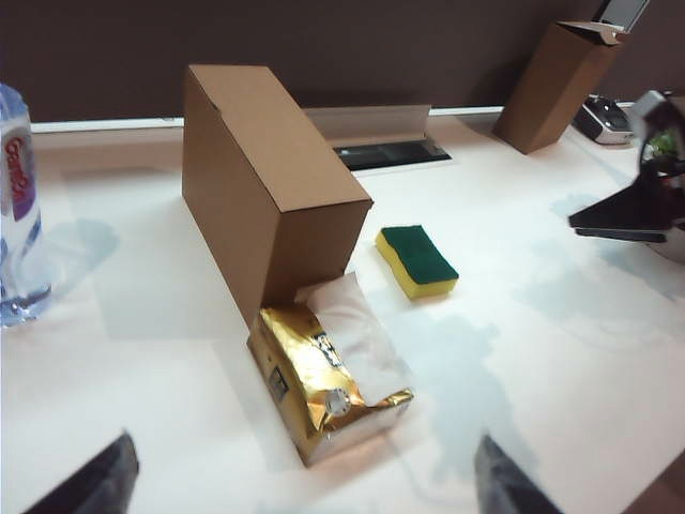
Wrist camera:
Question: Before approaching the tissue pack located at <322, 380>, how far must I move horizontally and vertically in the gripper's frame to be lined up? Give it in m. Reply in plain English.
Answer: Shift 0.018 meters left and 0.213 meters down.

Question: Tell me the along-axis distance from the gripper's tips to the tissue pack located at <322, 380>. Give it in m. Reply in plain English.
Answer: That'd be 0.247 meters.

